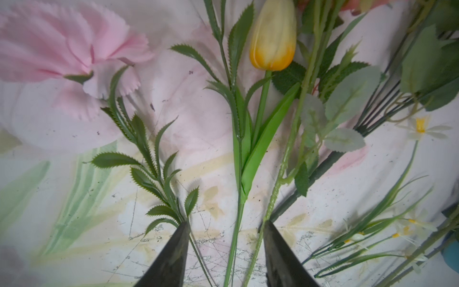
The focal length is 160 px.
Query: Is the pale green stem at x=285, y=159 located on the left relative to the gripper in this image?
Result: Nope.
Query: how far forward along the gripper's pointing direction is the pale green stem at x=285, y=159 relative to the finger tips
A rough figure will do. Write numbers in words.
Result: Six centimetres.
